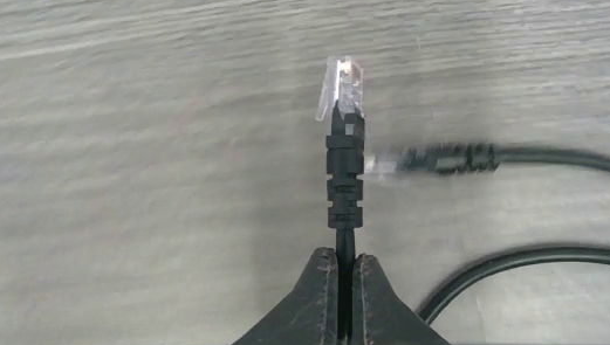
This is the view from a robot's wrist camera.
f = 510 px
The actual distance between the surface at (481, 321) and the surface at (117, 221) is close to 13.6 centimetres.
From the lens, the surface at (296, 252) is about 18.1 centimetres away.
Looking through the camera, the surface at (117, 221) is about 19.0 centimetres away.
